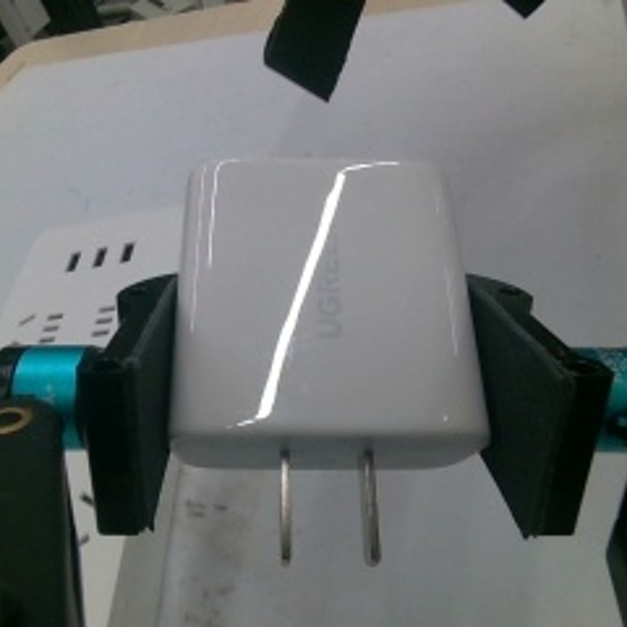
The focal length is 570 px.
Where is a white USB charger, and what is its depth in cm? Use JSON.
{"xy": [325, 314], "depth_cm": 7.9}
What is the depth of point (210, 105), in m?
0.429
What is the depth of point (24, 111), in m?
0.519
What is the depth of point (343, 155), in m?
0.334
